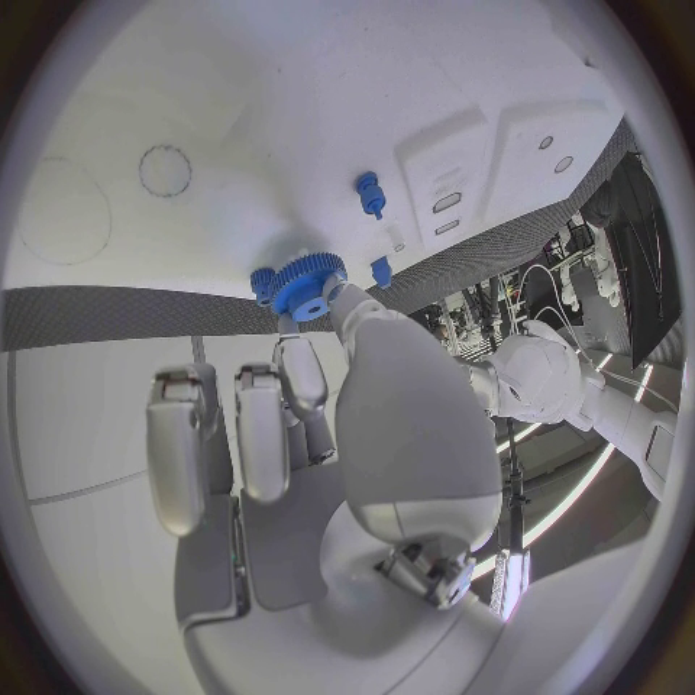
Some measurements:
- How far does the camera sit from pixel column 262, row 242?
- Close to 0.121 m.
- Depth to pixel column 193, row 284, please.
- About 0.128 m from the camera.
- Checking: how far is pixel column 303, row 168 from my camera right now?
- Approximately 0.081 m.
- Work out how far pixel column 262, row 242 is from pixel column 186, row 287.
- Roughly 0.074 m in a straight line.
- closer to camera: pixel column 348, row 180 or pixel column 186, row 287?
- Closer: pixel column 348, row 180
